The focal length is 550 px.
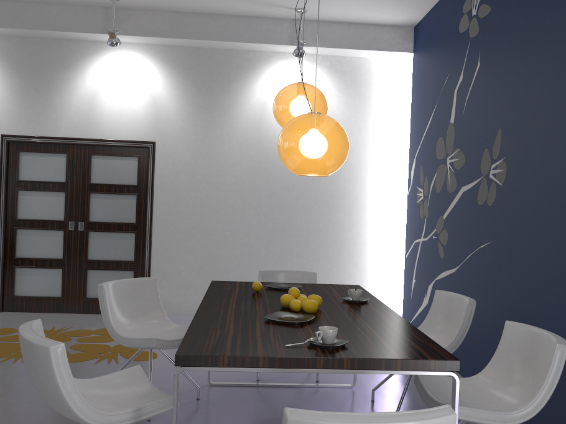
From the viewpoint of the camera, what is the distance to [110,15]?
617cm

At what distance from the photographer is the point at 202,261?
657 centimetres

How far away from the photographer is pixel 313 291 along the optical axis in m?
3.80

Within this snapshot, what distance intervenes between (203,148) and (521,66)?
381cm

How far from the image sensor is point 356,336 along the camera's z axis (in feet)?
8.33

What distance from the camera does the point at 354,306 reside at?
3.29 m

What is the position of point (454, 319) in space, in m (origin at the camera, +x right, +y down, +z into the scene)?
(1.16, 0.73, 3.73)

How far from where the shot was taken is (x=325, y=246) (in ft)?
21.8

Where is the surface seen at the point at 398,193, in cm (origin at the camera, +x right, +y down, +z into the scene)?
(141, -23, 670)

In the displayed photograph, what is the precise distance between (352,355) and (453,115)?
341 centimetres

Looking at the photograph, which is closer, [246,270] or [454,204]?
[454,204]

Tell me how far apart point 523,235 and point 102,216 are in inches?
185

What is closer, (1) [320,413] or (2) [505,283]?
(1) [320,413]

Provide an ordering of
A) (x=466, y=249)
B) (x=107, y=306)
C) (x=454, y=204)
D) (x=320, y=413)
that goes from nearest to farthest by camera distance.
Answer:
(x=320, y=413), (x=107, y=306), (x=466, y=249), (x=454, y=204)

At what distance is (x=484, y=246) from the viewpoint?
4258mm

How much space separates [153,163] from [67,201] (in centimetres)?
109

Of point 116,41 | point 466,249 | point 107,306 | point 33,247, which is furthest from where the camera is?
point 33,247

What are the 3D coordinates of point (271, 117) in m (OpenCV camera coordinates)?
(-0.14, -1.14, 6.60)

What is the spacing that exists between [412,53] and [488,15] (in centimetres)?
208

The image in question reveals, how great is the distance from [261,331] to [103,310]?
1.54 m

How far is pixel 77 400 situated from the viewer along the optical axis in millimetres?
2196

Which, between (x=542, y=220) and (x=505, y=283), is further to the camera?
(x=505, y=283)

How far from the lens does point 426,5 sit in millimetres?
5700
